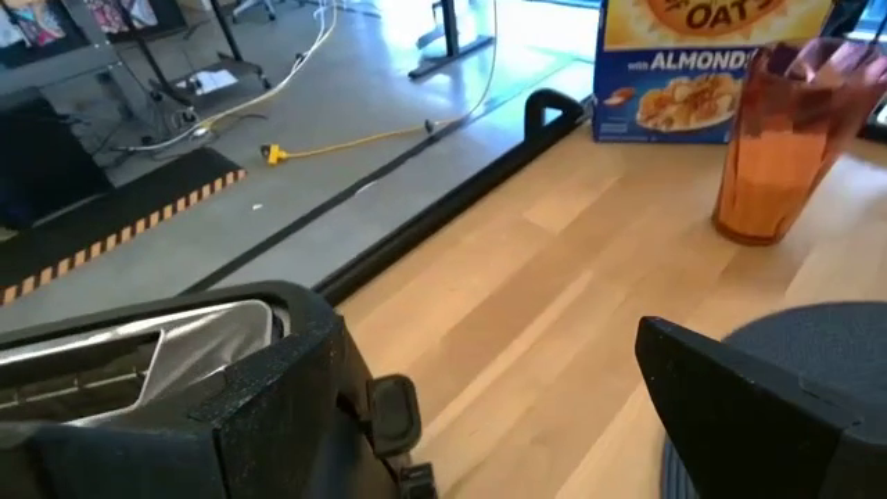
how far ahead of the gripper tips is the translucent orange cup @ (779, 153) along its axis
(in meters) 0.254 meters.
